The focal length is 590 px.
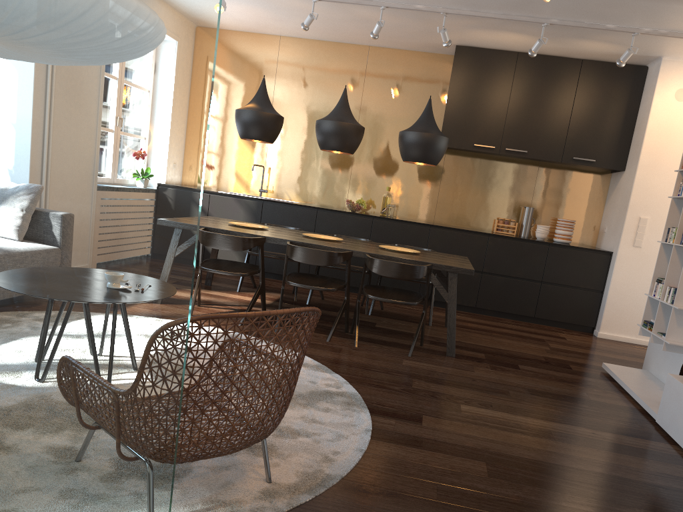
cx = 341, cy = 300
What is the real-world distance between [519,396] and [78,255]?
3.25 m

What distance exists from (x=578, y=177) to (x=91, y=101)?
6656mm

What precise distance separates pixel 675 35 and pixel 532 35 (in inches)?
48.0

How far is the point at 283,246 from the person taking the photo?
6.67 meters

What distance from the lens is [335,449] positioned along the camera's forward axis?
2.56 meters

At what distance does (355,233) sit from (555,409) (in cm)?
345

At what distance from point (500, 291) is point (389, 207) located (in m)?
1.57

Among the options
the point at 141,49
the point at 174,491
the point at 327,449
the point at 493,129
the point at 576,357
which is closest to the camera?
the point at 141,49

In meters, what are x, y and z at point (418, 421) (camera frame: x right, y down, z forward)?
(0.40, 0.63, 3.06)

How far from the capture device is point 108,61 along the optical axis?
901 mm

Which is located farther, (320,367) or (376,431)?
(320,367)

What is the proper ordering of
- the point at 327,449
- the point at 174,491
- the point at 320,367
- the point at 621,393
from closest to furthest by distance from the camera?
the point at 174,491 < the point at 327,449 < the point at 320,367 < the point at 621,393

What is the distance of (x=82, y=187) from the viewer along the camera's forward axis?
94 cm

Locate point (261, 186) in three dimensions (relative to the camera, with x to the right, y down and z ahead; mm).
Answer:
(-969, -1387, 7174)

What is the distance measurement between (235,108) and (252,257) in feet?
6.33

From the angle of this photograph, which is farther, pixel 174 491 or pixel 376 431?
pixel 376 431

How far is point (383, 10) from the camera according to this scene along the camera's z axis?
5474 millimetres

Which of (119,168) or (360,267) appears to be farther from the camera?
(360,267)

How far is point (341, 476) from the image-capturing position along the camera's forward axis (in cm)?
233

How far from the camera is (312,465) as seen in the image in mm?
2381

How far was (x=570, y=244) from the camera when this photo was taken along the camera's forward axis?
257 inches

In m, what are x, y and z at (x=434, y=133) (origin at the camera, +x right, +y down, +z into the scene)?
(0.73, -1.31, 4.62)

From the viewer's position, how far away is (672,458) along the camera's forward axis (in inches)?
120
